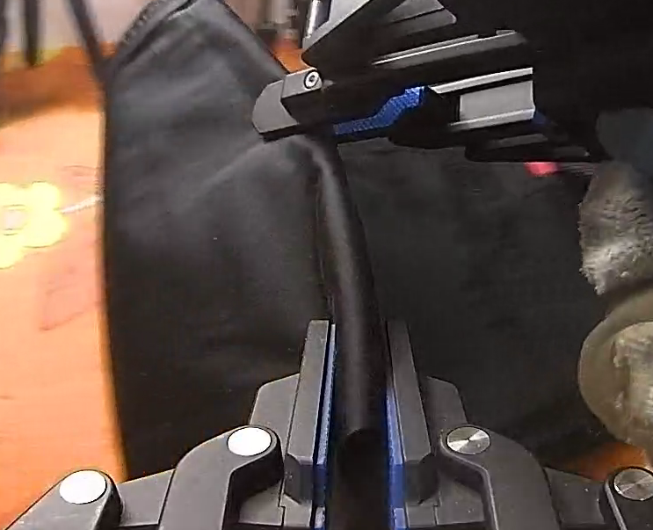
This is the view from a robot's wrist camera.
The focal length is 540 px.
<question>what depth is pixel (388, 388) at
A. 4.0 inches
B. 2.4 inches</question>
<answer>A</answer>
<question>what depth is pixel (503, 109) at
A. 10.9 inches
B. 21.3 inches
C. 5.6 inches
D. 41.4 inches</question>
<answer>C</answer>
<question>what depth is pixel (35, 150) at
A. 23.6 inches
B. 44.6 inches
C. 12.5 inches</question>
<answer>C</answer>
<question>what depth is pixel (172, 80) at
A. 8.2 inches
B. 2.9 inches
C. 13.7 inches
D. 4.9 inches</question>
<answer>A</answer>
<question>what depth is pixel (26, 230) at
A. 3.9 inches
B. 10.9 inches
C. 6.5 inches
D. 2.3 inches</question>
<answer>B</answer>
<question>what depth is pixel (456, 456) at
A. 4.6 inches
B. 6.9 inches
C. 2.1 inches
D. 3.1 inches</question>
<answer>D</answer>
